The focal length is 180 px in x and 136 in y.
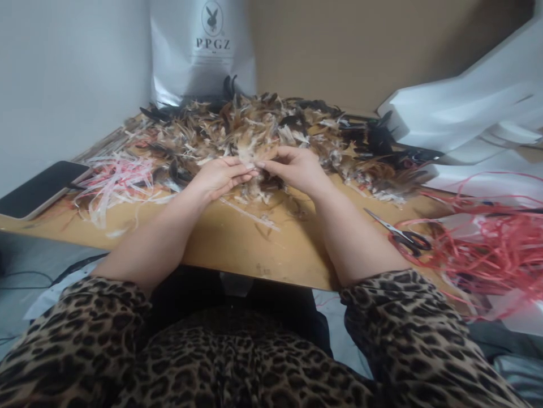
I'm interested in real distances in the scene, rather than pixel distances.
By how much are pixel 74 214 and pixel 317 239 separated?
17.23 inches

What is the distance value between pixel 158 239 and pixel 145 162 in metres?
0.26

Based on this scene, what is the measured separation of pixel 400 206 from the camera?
461 mm

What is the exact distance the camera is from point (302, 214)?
0.38m

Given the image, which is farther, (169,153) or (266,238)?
(169,153)

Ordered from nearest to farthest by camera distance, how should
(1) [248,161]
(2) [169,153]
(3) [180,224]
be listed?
1. (3) [180,224]
2. (1) [248,161]
3. (2) [169,153]

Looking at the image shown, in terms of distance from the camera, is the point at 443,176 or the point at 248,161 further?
the point at 443,176

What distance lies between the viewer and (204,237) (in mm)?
291

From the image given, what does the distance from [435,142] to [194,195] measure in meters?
0.72

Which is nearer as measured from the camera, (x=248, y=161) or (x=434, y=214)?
(x=248, y=161)

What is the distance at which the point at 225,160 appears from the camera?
0.30m

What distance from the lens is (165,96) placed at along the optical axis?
0.44m

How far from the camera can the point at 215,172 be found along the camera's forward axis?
0.881 ft

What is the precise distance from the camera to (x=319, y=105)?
634 millimetres

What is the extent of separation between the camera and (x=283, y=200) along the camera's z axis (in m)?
0.39

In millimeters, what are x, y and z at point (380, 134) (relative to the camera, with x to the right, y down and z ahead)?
(328, -287, 630)

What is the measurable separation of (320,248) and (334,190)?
14.8cm

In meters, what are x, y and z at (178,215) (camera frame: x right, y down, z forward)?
(-0.131, 0.022, 0.233)

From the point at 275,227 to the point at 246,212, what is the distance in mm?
66

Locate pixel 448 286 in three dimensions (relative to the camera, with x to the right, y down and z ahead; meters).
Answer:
(0.285, 0.181, 0.363)

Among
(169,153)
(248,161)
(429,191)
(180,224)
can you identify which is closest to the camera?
(180,224)

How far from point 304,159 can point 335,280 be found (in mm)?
257

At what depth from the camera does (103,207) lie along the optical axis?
271mm
